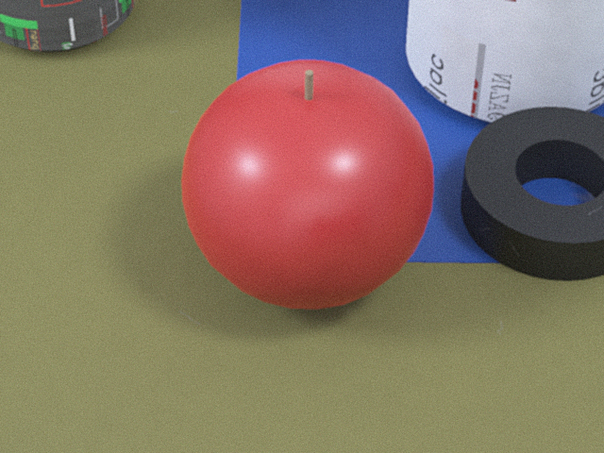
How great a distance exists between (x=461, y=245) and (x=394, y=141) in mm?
74

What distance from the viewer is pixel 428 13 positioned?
560 millimetres

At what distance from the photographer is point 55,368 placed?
1.641ft

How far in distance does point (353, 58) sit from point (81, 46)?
106 millimetres

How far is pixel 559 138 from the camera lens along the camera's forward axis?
54.7cm

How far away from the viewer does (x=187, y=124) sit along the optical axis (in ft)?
1.900

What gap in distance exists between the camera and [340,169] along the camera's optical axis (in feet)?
1.529

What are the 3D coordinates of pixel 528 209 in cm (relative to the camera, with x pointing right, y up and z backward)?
(7.6, 0.6, -52.3)

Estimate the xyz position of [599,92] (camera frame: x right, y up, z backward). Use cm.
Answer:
(10.9, 4.9, -57.2)

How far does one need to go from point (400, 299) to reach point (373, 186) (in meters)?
0.064

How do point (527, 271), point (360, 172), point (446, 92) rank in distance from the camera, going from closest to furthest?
point (360, 172) < point (527, 271) < point (446, 92)

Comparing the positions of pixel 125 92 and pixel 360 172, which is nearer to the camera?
pixel 360 172

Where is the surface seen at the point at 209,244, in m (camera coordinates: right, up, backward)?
(-0.029, -0.006, -0.487)

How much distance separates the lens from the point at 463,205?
54.2cm

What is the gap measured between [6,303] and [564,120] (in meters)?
0.205

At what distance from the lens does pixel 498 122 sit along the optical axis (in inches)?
21.75

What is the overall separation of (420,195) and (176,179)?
0.364 ft

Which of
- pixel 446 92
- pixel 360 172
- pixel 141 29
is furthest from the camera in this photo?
pixel 141 29

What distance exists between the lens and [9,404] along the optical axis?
19.31 inches

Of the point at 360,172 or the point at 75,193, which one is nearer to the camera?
the point at 360,172

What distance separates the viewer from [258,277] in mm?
481

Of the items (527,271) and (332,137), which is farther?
(527,271)

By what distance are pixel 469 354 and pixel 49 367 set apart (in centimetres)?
13.5
